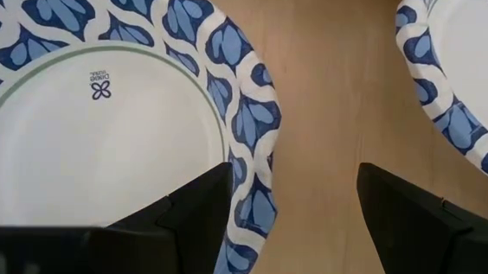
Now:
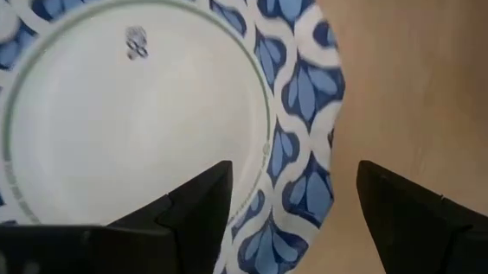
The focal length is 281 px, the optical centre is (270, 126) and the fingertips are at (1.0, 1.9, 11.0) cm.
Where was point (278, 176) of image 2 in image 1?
[231, 196]
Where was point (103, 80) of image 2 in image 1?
[68, 120]
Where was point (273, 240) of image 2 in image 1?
[227, 252]
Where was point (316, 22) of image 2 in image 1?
[253, 67]
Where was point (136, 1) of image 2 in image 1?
[99, 48]
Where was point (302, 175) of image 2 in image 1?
[249, 194]
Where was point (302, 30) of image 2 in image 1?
[242, 73]
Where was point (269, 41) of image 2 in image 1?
[218, 81]
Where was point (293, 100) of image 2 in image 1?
[240, 130]
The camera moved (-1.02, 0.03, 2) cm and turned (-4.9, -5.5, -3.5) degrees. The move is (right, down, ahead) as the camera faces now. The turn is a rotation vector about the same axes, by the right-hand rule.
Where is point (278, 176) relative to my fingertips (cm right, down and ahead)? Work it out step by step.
Match in image 1: (231, 196)
Lens distortion: small
With the camera's turn undone = (231, 196) rotated by (4.9, 5.5, 3.5) degrees = (255, 169)
Parallax in x = 255 - 278 = -23 px
Pixels from centre = 255 - 270 = -15 px
Depth = (focal length × move right - pixels from centre × move ahead) / parallax = (281 × (-1.02) - (-15) × 2) / (-23) = (-286.62 - (-30)) / (-23) = -256.62 / (-23) = 11.2 cm
Right of the camera = (x - centre x) × depth / focal length = (278 - 270) × 11.2 / 281 = 0.3 cm
Down from the camera = (y - centre y) × depth / focal length = (176 - 126) × 11.2 / 281 = 2.0 cm
From the fingertips = (right, down, depth) - fingertips = (0.3, 2.0, 11.2) - (1.0, 1.9, 11.0) = (-0.7, 0.1, 0.2) cm
Between the fingers? yes
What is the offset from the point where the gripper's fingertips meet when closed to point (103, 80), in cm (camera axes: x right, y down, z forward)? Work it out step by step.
Match in image 1: (68, 120)
Lens distortion: small
With the camera's turn undone = (68, 120) rotated by (4.9, 5.5, 3.5) degrees = (107, 86)
Parallax in y = 86 - 80 = 6 px, too small to triangulate
Depth ≈ 14.4 cm
Right of the camera = (x - centre x) × depth / focal length = (103 - 270) × 14.4 / 281 = -8.6 cm
Down from the camera = (y - centre y) × depth / focal length = (80 - 126) × 14.4 / 281 = -2.4 cm
From the fingertips = (right, down, depth) - fingertips = (-8.6, -2.4, 14.4) - (1.0, 1.9, 11.0) = (-9.6, -4.3, 3.4) cm
Between the fingers? no
